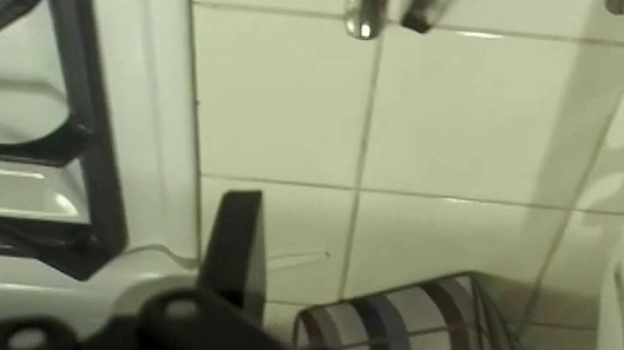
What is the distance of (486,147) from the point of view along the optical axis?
16.66 inches

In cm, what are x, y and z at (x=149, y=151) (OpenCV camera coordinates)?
(-8.5, -1.3, 45.7)

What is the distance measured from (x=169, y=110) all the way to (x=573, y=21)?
19.7cm

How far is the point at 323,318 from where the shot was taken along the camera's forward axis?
1.730ft

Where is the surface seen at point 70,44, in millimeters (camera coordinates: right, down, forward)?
(-110, -60, 394)

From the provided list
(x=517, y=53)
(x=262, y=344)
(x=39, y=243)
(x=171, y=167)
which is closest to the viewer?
(x=262, y=344)

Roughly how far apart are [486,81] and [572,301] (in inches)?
7.39

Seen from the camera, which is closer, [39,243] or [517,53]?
[517,53]

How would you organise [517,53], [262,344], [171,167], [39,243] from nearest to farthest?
[262,344], [517,53], [171,167], [39,243]

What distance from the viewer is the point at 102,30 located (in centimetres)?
39.4

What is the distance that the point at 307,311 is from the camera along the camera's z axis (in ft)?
1.768

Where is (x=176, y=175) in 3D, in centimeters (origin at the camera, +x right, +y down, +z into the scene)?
(-7.2, 0.0, 46.6)

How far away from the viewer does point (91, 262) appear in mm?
512

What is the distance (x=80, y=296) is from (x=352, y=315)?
17.2 centimetres

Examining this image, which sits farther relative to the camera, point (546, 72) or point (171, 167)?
point (171, 167)

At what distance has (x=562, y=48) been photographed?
37.1 cm

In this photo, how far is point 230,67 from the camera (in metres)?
0.395

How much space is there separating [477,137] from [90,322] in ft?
0.959

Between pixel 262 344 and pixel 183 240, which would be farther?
pixel 183 240

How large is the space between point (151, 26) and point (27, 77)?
11.0cm

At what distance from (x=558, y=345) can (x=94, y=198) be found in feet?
0.974

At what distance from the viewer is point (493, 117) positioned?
40.6 centimetres

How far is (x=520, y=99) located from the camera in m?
0.396
